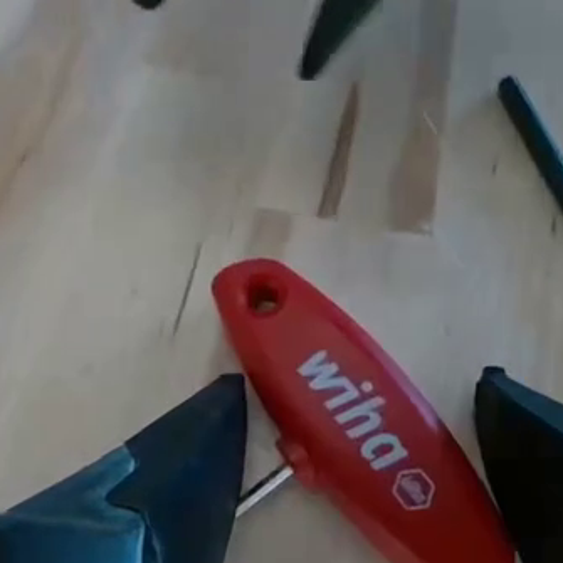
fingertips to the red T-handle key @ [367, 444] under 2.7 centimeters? Yep
